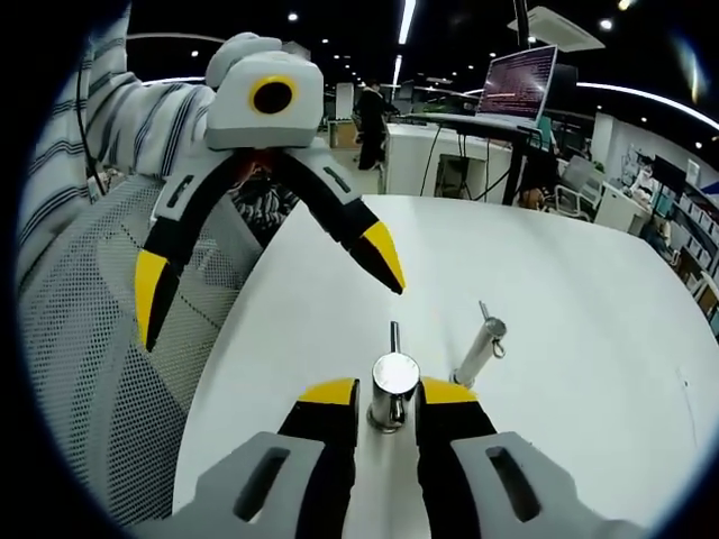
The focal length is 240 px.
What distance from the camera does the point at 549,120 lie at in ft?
3.351

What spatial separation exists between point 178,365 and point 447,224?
0.382m

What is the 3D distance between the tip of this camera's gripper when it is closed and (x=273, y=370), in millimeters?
81

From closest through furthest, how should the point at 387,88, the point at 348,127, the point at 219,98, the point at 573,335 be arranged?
the point at 219,98 → the point at 573,335 → the point at 387,88 → the point at 348,127

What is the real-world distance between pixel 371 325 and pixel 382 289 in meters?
0.045

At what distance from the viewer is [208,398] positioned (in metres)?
0.125

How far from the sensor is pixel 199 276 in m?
0.197

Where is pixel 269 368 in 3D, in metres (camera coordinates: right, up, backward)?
(-0.076, -0.069, -0.153)

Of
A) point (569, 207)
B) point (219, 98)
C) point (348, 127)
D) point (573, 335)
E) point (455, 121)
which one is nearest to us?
point (219, 98)

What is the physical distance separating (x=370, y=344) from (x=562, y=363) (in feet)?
0.569

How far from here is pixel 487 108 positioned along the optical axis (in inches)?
20.41

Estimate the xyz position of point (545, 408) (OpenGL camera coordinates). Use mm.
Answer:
(128, -100, -121)

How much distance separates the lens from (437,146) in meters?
1.591

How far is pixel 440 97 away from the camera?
4007 mm

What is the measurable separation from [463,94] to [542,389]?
5.860m

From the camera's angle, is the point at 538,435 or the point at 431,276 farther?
the point at 431,276

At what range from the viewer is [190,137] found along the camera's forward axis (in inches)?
5.05

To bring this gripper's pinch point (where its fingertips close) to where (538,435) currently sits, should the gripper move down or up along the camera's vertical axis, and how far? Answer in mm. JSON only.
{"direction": "down", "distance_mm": 50}

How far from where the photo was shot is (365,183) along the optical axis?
9.772 feet

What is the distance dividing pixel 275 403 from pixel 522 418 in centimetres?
17.1

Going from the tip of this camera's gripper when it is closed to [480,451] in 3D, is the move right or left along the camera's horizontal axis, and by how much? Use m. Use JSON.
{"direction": "right", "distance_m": 0.026}

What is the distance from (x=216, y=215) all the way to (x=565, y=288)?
430 millimetres

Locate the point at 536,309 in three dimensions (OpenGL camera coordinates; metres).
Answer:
(0.169, -0.036, -0.203)

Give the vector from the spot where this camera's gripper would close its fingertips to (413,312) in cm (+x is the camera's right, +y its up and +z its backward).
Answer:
(3.1, 2.9, -7.6)

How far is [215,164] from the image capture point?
0.369ft

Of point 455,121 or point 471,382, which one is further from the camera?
point 455,121
